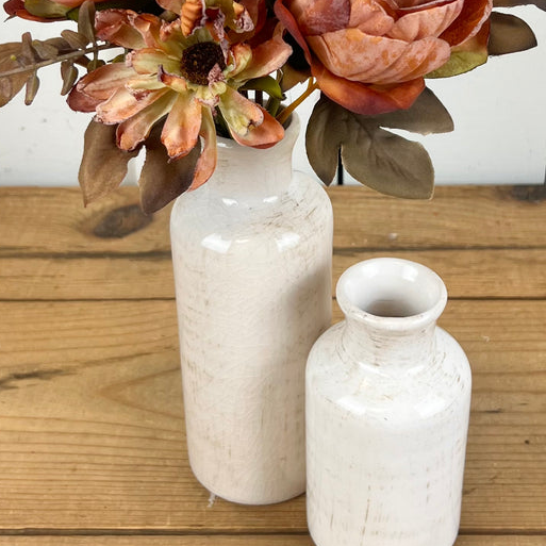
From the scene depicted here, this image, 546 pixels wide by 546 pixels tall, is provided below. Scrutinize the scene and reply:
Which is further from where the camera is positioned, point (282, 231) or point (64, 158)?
point (64, 158)

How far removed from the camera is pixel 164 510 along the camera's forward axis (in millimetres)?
698

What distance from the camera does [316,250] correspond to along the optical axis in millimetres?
611

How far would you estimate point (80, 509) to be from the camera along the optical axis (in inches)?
27.6

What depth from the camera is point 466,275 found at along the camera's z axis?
2.95 ft

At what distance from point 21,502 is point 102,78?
34 cm

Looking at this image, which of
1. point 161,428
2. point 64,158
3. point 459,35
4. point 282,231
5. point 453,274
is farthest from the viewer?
point 64,158

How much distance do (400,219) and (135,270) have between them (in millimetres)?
247

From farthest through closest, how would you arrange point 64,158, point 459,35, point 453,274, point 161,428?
point 64,158
point 453,274
point 161,428
point 459,35

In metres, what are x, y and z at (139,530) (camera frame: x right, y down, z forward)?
(-0.08, 0.16, 0.68)

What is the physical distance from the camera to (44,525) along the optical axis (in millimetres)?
689

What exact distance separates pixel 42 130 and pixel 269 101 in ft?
1.85

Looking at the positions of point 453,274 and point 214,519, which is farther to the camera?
point 453,274

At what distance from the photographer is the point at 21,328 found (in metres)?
0.86

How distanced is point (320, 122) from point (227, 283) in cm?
12

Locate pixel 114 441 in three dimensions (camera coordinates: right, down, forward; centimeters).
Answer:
(-11, 11, 75)

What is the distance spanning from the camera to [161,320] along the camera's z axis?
86 centimetres

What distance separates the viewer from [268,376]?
0.64 meters

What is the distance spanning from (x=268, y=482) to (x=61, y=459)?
0.48ft

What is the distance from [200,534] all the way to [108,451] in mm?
101

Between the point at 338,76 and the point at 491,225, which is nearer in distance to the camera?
the point at 338,76

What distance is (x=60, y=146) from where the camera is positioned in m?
1.08

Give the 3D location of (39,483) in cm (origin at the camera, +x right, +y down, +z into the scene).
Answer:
(-15, 14, 72)
